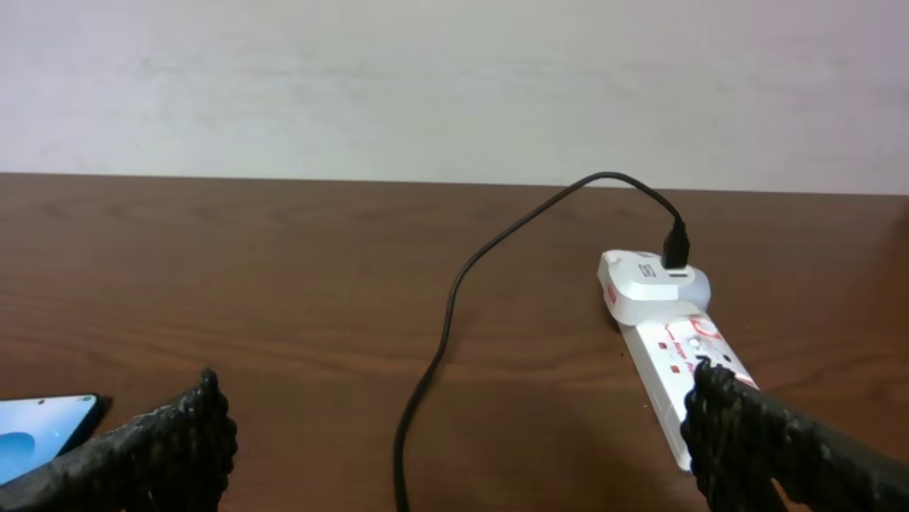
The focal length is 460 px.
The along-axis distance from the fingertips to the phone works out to 139 mm.
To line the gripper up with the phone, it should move 248 mm to the left and 141 mm down.
